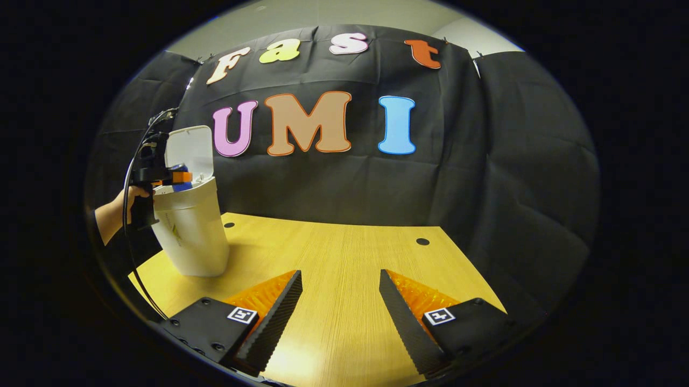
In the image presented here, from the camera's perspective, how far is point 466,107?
53.9 cm

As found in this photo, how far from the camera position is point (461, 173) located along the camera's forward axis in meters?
0.662

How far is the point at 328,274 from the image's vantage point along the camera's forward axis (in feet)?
1.473

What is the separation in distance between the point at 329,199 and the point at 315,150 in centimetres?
23.5

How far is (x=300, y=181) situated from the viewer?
0.713 metres

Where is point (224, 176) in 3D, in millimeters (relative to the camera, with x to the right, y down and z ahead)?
(-548, -188, 704)

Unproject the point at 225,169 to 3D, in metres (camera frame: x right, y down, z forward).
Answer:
(-0.538, -0.220, 0.689)

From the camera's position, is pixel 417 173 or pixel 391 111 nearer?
pixel 391 111

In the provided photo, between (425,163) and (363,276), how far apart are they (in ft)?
1.836

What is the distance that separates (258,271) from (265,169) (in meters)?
0.479

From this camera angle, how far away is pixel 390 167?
67.2cm

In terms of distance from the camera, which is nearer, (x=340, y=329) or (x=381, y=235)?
(x=340, y=329)

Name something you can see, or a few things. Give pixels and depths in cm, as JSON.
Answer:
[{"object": "pale wooden worktop", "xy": [344, 279], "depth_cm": 43.1}, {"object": "white bin", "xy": [190, 231], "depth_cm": 29.3}]

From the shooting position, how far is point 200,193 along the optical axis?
30.4cm

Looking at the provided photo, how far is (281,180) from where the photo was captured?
0.712 metres

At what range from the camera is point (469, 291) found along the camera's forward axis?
33.3cm

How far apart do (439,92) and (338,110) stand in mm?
492
